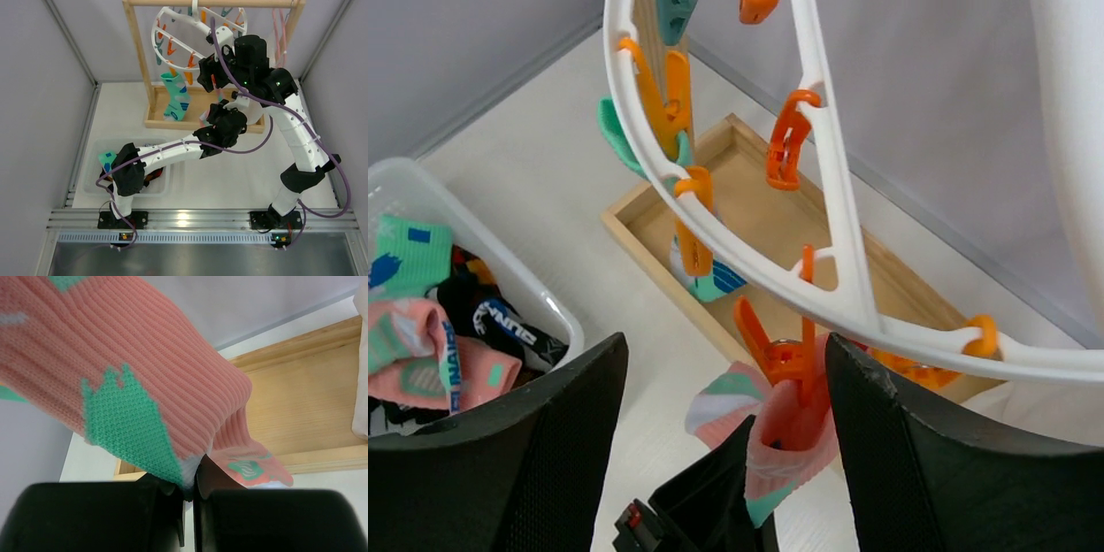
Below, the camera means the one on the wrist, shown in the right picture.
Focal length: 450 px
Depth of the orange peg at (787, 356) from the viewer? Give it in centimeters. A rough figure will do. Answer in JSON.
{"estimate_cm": 17}
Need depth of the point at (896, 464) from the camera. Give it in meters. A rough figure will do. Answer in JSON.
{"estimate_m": 0.09}
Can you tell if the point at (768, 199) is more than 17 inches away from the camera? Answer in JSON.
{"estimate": true}
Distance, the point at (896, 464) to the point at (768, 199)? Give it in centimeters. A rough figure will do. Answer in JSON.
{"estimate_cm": 57}
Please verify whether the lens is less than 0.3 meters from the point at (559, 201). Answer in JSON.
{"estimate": false}
